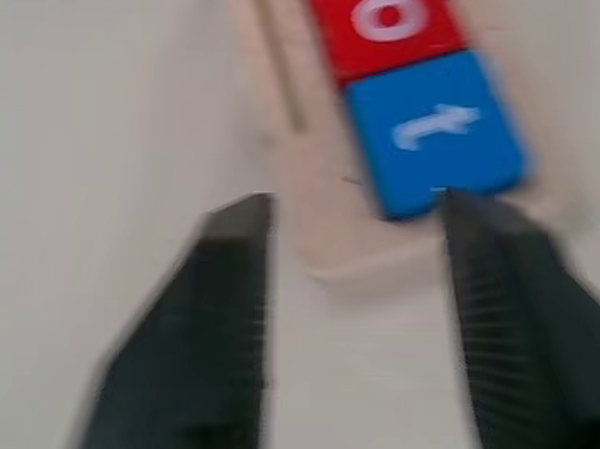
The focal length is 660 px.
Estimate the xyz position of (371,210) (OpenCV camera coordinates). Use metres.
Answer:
(0.016, -0.003, 0.144)

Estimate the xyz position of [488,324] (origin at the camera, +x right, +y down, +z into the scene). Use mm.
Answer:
(22, 12, 78)

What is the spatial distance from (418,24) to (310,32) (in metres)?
0.026

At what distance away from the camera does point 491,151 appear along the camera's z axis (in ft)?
0.454

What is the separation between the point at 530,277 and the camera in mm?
71

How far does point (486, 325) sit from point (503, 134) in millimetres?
72

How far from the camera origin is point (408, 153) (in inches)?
5.53

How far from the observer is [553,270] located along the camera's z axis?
0.235 feet

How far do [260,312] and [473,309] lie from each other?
2.8 centimetres

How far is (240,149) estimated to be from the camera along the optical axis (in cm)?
15.8

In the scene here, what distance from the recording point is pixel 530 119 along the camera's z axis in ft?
0.489

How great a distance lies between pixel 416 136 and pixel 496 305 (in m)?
0.072

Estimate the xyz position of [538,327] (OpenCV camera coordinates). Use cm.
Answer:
(2.4, 1.0, 6.7)

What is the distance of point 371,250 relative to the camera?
142 millimetres

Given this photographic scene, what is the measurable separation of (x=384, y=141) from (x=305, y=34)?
0.123 feet

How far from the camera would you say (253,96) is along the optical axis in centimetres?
15.9

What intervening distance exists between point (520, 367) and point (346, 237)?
0.076m

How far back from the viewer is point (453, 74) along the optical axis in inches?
5.72
